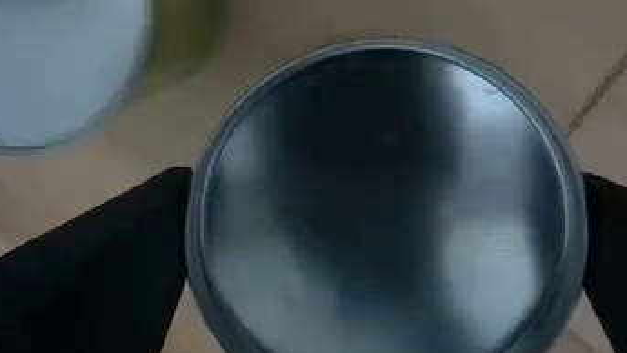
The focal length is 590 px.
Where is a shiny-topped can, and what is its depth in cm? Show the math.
Pixel: (386, 219)
Opposite edges: (188, 230), (586, 230)
Size in the image = 586 - 188 = 398 px
Physical size ≈ 6.3 cm
Distance = focal length · physical size / size in the image = 590 · 6.3 / 398 = 9.3 cm
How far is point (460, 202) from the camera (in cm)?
9.2
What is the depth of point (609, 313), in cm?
9.4
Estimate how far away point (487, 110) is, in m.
0.093
